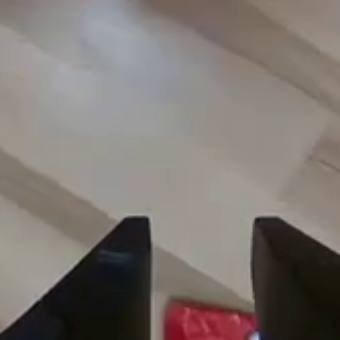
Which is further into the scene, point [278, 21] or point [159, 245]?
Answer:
point [159, 245]
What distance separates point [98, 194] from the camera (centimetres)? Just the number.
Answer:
26.7
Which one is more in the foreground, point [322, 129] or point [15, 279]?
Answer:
point [322, 129]
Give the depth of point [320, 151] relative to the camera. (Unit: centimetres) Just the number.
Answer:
25.1
